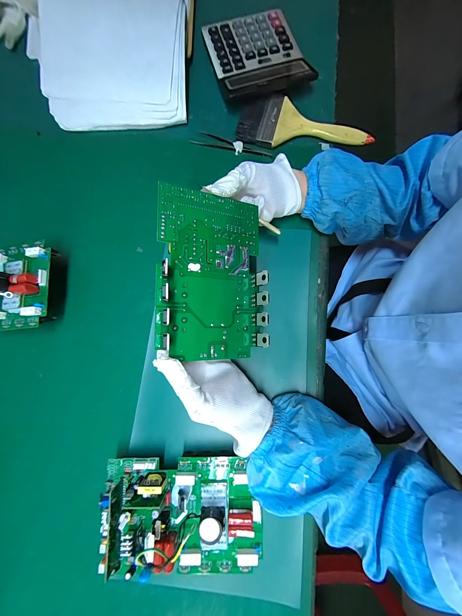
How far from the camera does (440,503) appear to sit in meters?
0.230

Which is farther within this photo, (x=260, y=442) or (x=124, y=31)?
(x=124, y=31)

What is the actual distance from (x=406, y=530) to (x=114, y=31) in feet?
2.369

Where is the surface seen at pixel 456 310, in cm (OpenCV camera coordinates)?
(19.1, 0.2, 20.6)

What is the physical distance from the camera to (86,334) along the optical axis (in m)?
0.342

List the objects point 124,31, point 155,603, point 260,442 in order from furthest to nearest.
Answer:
point 124,31
point 155,603
point 260,442

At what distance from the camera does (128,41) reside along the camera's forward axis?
14.18 inches

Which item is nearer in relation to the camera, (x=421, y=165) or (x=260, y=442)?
(x=260, y=442)

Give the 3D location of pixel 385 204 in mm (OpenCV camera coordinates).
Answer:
(208, -140, 329)

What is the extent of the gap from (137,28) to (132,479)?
0.615 meters

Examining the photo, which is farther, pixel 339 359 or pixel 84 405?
pixel 339 359

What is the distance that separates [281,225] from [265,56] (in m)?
0.290

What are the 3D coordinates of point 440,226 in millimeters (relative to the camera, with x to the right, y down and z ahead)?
(195, -76, 226)

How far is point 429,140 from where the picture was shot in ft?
1.026

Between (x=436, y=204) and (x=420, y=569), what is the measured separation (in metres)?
0.384

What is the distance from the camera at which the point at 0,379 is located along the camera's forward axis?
1.112 feet

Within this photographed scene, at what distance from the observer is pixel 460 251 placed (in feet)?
0.716

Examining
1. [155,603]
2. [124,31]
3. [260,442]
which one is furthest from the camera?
[124,31]

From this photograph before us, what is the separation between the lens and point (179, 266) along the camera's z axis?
0.248 meters

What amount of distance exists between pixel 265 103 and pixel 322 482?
1.758ft

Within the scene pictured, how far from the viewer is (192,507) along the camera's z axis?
278 millimetres

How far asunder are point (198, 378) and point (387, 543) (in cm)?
24.4

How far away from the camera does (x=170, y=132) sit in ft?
1.310
